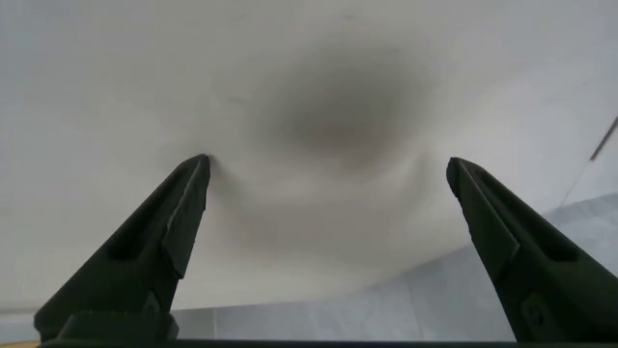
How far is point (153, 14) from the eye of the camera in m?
0.105

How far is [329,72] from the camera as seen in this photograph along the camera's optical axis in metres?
0.137

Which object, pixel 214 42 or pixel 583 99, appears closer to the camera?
pixel 214 42

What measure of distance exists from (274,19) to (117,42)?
0.185 ft

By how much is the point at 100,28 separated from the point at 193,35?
1.19 inches

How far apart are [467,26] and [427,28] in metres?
0.017

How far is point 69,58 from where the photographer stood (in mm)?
114

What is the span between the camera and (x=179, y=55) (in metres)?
0.118

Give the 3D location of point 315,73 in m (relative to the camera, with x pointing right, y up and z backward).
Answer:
(0.003, 0.043, -0.136)

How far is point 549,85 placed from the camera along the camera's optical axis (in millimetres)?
167

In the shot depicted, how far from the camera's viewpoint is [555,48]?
144 mm

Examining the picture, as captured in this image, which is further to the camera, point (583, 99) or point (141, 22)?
point (583, 99)

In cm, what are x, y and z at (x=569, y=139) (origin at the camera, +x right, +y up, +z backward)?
(18.6, 2.5, -22.2)

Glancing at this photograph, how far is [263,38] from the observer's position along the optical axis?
0.390ft

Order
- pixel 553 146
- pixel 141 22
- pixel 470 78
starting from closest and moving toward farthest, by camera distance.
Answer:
pixel 141 22 → pixel 470 78 → pixel 553 146

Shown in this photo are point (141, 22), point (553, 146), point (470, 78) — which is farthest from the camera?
point (553, 146)

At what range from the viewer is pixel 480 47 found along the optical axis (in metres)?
0.138

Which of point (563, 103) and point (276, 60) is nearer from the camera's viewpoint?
point (276, 60)

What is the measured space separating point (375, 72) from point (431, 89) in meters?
0.034

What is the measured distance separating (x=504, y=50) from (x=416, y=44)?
1.73 inches

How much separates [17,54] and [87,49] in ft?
0.079

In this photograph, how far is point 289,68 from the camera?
0.433 ft

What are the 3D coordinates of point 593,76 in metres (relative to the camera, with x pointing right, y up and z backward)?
(0.152, 0.052, -0.165)
